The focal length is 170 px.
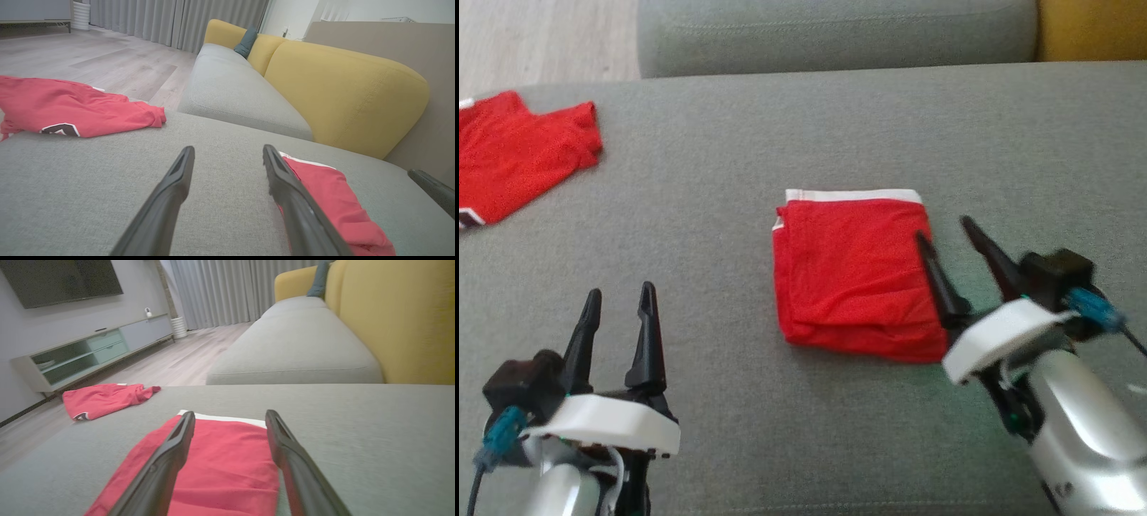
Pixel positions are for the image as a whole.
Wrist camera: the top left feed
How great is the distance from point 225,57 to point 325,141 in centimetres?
119.6

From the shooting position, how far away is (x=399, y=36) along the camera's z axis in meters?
0.803

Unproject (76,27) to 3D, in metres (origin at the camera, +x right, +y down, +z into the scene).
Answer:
(-2.179, -1.568, 2.380)

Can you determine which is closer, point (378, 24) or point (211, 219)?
point (211, 219)

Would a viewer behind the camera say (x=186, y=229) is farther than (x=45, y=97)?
No

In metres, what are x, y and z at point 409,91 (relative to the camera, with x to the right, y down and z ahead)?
(0.635, -0.156, 0.573)

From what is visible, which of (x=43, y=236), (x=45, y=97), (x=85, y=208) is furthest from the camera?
(x=45, y=97)

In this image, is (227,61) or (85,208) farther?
(227,61)

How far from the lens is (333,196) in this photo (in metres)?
0.255

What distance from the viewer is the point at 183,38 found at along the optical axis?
3.318 m

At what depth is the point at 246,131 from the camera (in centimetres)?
45.2

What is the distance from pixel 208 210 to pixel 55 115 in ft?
0.940

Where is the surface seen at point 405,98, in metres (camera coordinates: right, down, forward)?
(0.627, -0.131, 0.584)

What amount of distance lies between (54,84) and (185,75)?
1.838m

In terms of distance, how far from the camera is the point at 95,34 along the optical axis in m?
2.509

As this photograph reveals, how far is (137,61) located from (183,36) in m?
1.761

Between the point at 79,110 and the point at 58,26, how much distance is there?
10.718 feet

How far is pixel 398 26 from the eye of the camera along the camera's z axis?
0.812 meters

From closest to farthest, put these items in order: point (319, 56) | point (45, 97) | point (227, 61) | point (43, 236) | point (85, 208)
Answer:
point (43, 236) < point (85, 208) < point (45, 97) < point (319, 56) < point (227, 61)

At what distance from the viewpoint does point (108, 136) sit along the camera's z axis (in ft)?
0.950

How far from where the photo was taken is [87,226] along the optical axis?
6.77 inches

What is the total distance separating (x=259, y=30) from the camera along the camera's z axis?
3.243m

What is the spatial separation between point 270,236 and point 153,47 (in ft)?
10.947
